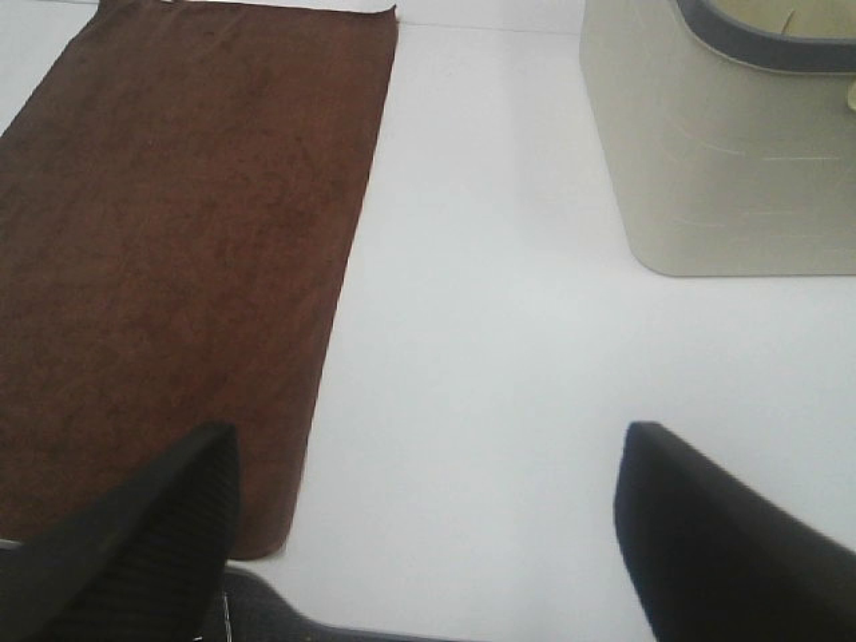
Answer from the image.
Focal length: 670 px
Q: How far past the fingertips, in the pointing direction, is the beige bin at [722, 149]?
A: 30.6 cm
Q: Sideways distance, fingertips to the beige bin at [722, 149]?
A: 18.3 cm right
